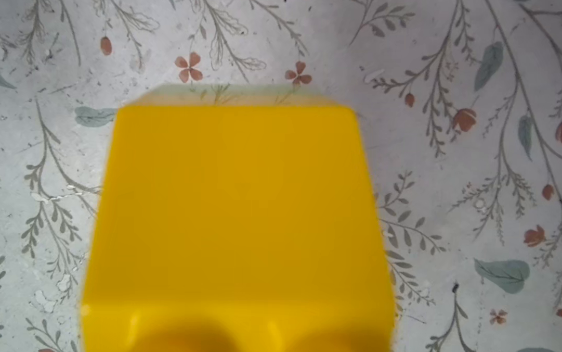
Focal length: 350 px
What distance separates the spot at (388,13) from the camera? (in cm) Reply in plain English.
From the lens, the spot at (388,13) is about 17.2 cm away.
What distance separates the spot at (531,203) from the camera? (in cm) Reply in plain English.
From the lens, the spot at (531,203) is about 21.4 cm away.
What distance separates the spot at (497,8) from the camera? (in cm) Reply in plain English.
From the lens, the spot at (497,8) is about 17.8 cm away.
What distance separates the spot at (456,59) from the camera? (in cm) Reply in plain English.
From the lens, the spot at (456,59) is about 18.3 cm away.
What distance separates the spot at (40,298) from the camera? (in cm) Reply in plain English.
From the lens, the spot at (40,298) is about 19.5 cm away.
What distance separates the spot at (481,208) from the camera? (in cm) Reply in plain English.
From the lens, the spot at (481,208) is about 21.1 cm away.
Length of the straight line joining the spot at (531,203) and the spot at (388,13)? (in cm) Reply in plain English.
The straight-line distance between the spot at (531,203) and the spot at (388,13) is 12.6 cm.
